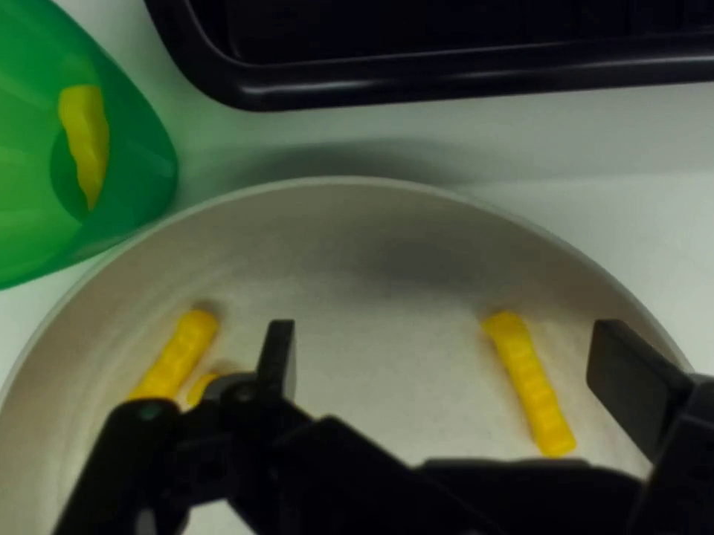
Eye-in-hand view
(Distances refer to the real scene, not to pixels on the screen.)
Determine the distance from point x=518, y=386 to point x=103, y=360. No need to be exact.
Measured in 3D, the distance from point x=518, y=386 to point x=103, y=360 is 6 inches.

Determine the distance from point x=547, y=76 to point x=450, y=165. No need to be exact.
Measured in 3D, the distance from point x=547, y=76 to point x=450, y=165 is 2 inches.

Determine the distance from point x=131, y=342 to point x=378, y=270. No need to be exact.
Measured in 3D, the distance from point x=131, y=342 to point x=378, y=270 is 4 inches.

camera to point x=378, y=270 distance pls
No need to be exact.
The camera depth at point x=378, y=270 is 8 inches.

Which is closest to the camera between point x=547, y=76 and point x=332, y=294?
Of point x=547, y=76 and point x=332, y=294, the one in front from the camera's view is point x=547, y=76.

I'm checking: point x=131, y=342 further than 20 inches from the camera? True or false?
False

